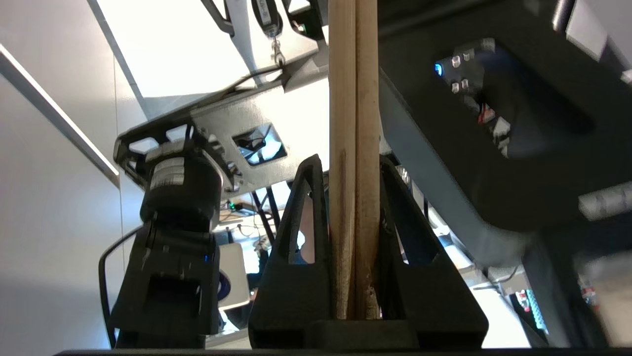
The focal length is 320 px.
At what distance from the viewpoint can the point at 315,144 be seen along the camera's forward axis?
39.7cm

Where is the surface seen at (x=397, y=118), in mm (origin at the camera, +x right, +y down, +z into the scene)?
(72, -58, 287)

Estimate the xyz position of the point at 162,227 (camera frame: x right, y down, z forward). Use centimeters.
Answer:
(-15.7, 4.6, 32.6)

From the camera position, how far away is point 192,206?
33.5cm

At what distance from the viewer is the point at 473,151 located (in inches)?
8.90

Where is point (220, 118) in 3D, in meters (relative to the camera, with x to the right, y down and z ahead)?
(-0.107, -0.071, 0.356)

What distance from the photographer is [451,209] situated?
0.24 meters

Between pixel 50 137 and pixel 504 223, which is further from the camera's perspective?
pixel 50 137

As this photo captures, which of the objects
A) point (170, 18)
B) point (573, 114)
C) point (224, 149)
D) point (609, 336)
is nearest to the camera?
point (609, 336)

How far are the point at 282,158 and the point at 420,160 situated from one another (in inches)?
7.52

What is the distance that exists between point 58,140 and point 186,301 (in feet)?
1.04

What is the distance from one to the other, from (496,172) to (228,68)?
3.245ft

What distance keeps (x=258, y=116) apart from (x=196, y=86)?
0.80 metres

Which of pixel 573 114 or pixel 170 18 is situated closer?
pixel 573 114

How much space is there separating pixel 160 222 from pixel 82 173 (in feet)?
0.86

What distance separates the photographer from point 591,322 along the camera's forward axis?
169 millimetres

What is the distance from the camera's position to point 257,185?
0.44 m

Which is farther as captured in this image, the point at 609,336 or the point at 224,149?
the point at 224,149

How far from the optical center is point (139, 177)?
0.39 metres

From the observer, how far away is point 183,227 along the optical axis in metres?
0.34

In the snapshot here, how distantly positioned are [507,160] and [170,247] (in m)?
0.30

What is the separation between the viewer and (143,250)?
312mm

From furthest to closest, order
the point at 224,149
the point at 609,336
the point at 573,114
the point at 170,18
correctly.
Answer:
the point at 170,18, the point at 224,149, the point at 573,114, the point at 609,336
